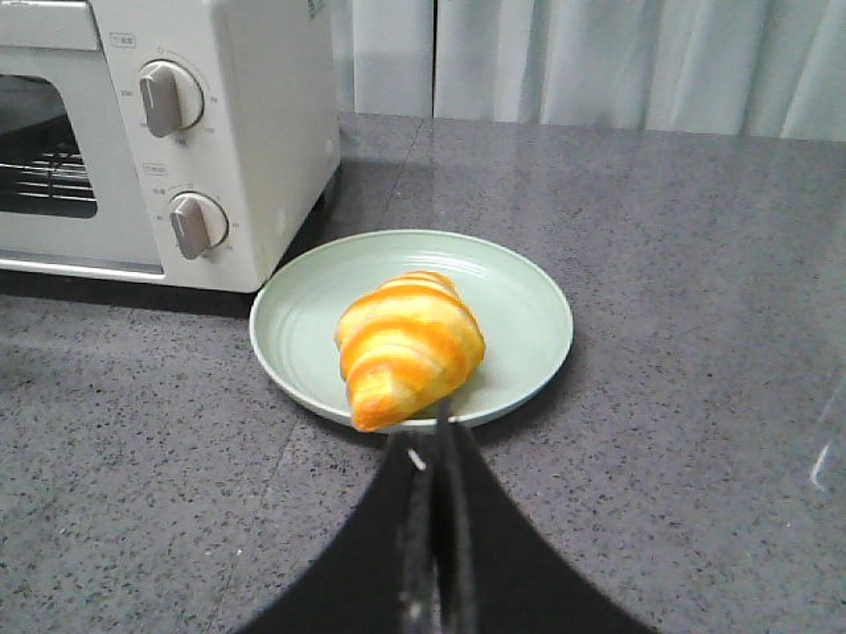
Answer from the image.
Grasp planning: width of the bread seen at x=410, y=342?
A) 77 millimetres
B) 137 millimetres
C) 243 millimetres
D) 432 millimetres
A)
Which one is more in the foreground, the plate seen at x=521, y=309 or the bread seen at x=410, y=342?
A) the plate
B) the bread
B)
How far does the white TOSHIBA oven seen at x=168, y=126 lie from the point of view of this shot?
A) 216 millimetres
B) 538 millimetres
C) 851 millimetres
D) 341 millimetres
D)
